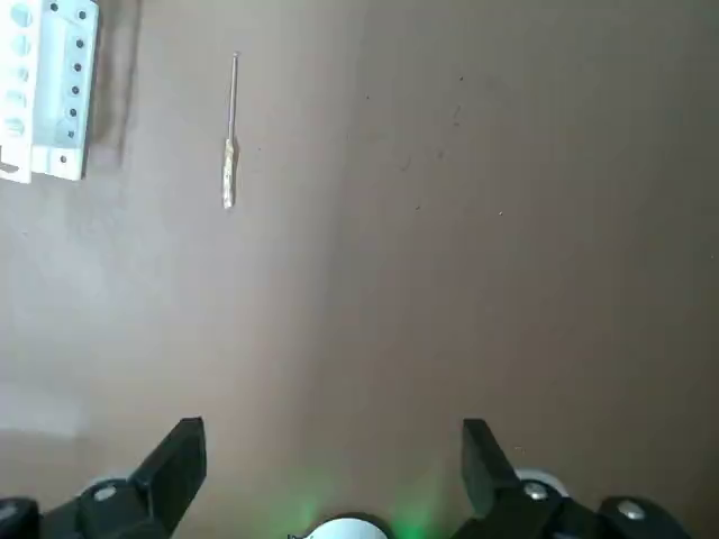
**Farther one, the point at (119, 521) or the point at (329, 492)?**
the point at (329, 492)

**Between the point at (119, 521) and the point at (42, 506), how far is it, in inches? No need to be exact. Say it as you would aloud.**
thirty-three inches

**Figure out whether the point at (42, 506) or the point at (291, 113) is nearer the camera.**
the point at (291, 113)

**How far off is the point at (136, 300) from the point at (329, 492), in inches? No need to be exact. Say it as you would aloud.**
sixteen inches

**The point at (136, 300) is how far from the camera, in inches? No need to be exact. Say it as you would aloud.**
twenty-four inches

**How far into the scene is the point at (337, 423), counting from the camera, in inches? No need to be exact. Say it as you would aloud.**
twenty-six inches

